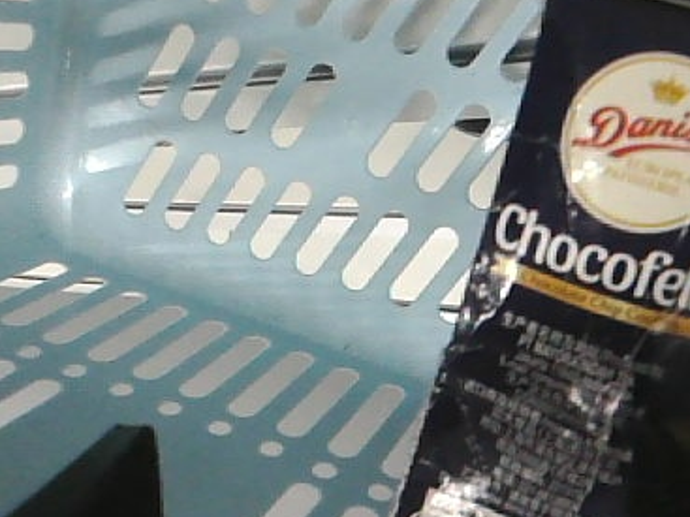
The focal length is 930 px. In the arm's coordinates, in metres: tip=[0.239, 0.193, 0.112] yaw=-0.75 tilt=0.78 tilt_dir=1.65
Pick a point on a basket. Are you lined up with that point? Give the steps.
Basket: pixel (72, 309)
Where the gripper would land, going straight down: (470, 475)
Error right in the image ~ -0.194 m
Error up in the image ~ 0.034 m
Image right, in the arm's axes = (cos(yaw), sin(yaw)) = (cos(-0.75), sin(-0.75)) = (0.732, -0.682)
Image up, in the arm's axes = (-sin(yaw), cos(yaw)) = (0.682, 0.732)
Move = error right * image right + error up * image up = -0.194 * (0.732, -0.682) + 0.034 * (0.682, 0.732) = (-0.119, 0.157) m
Target = tip + move = (0.239, 0.193) + (-0.119, 0.157) = (0.120, 0.350) m
Distance to move = sqrt((-0.119)**2 + 0.157**2) = 0.197 m
Lined up (within 0.02 m)? 0.197 >= 0.02, so no
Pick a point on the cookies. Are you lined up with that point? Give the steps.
Cookies: pixel (615, 382)
Where the gripper would land, going straight down: (470, 475)
Error right in the image ~ 0.022 m
Error up in the image ~ 0.013 m
Image right, in the arm's axes = (cos(yaw), sin(yaw)) = (cos(-0.75), sin(-0.75)) = (0.732, -0.682)
Image up, in the arm's axes = (-sin(yaw), cos(yaw)) = (0.682, 0.732)
Move = error right * image right + error up * image up = 0.022 * (0.732, -0.682) + 0.013 * (0.682, 0.732) = (0.025, -0.005) m
Target = tip + move = (0.239, 0.193) + (0.025, -0.005) = (0.264, 0.188) m
Distance to move = sqrt(0.025**2 + (-0.005)**2) = 0.025 m
Lined up (within 0.02 m)? 0.025 >= 0.02, so no
